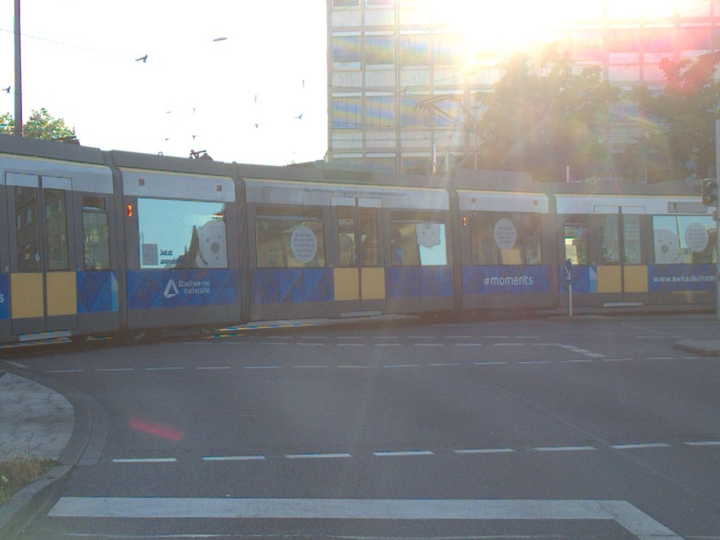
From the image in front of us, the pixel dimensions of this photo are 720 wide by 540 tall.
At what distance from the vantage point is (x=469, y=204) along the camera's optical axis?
25.1 metres

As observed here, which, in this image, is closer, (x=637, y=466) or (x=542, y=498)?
(x=542, y=498)

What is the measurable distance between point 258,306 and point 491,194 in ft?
25.0

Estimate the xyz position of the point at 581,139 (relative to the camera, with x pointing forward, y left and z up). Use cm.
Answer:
(5171, -1072, 605)

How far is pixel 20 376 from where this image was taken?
43.7 ft

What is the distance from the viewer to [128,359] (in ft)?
51.2

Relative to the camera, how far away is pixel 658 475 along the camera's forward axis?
781 centimetres

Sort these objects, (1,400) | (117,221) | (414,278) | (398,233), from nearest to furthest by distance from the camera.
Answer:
(1,400), (117,221), (414,278), (398,233)

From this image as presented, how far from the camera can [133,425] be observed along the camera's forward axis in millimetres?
9567

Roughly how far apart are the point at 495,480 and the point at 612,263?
20.7 m

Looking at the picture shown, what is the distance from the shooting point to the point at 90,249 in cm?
1720

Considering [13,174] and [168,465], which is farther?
[13,174]

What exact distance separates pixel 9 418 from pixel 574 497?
17.9 feet

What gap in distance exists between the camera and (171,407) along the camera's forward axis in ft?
35.0

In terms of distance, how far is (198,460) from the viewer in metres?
7.92

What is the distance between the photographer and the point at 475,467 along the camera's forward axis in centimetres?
786

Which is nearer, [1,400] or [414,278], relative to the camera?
[1,400]

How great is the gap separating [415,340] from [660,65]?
3623 centimetres

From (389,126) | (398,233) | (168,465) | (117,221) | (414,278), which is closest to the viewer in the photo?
(168,465)

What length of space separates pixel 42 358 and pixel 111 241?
2.55 m

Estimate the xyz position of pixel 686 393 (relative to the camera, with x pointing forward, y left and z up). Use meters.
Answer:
(12.41, -3.75, -1.35)

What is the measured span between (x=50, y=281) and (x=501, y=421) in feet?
28.3

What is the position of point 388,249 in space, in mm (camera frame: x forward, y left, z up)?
(23137, -620, 431)
